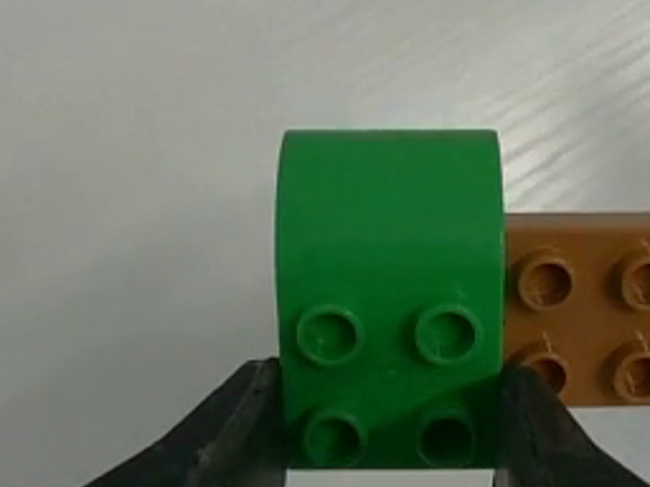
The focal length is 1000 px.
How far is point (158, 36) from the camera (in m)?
0.282
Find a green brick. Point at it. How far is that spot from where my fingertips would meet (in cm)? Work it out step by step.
Where the fingertips would meet: at (386, 386), depth ≈ 14.9 cm
Green brick: at (387, 244), depth ≈ 13.0 cm
Forward = object depth − fingertip depth = 13.0 − 14.9 = -1.9 cm
Right of the fingertips ≈ 0.1 cm
Down from the fingertips ≈ -2.1 cm
Straight-line distance = √(forward² + right² + down²) = √((-1.9)² + 0.1² + (-2.1)²) = 2.8 cm
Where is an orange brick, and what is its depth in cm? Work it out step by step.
Position in the image: (597, 303)
Edges: (600, 214), (600, 404)
Apparent size = 404 − 214 = 190 px
Physical size ≈ 3.0 cm
Distance = focal length × physical size ÷ apparent size = 1000 × 3.0 ÷ 190 = 15.8 cm
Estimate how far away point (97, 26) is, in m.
0.280
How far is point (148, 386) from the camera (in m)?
0.284
